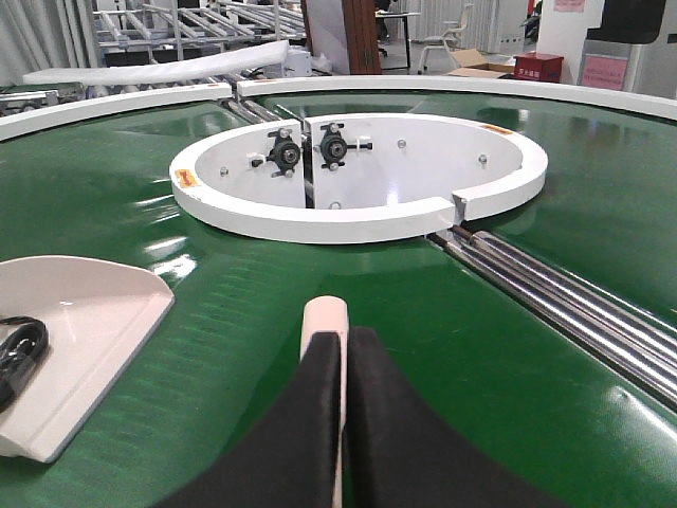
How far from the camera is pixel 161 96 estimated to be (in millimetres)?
1439

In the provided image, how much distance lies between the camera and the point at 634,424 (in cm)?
39.6

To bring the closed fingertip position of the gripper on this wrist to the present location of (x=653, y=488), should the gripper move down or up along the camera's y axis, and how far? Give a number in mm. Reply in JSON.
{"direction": "down", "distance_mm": 134}

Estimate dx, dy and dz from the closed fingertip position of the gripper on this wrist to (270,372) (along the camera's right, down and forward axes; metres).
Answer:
(-0.061, 0.087, 0.339)

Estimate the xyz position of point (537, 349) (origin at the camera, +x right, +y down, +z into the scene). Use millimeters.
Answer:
(179, 101, 479)

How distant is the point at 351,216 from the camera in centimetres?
66.2

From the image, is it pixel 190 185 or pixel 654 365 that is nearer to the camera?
pixel 654 365

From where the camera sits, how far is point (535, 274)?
1.972ft

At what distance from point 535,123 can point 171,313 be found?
100.4cm

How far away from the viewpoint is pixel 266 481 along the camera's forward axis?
0.064m

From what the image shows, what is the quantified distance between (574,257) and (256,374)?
41.3 centimetres

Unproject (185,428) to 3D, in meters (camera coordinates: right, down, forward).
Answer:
(-0.118, 0.146, 0.404)

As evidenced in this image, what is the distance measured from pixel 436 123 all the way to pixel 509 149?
0.701ft

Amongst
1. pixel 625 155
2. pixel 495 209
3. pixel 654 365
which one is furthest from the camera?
pixel 625 155

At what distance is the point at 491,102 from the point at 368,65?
2.444 ft

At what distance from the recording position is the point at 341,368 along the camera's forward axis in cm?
10.8

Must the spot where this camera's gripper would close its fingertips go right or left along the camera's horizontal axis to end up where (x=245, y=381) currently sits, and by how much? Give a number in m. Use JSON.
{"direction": "left", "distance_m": 0.081}

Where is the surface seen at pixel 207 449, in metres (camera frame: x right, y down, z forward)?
(-0.097, 0.155, 0.386)

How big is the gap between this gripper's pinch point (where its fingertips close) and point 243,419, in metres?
0.320

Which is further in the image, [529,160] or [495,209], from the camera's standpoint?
[529,160]

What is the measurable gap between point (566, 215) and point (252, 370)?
517mm

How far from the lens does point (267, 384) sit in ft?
1.463

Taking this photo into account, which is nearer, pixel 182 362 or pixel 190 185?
pixel 182 362

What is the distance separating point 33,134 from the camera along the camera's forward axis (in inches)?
47.17

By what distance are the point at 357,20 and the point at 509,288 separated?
1.658 meters

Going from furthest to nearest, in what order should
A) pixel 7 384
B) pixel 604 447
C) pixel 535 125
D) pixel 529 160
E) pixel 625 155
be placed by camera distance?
pixel 535 125
pixel 625 155
pixel 529 160
pixel 7 384
pixel 604 447

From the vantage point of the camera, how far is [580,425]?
39.8 cm
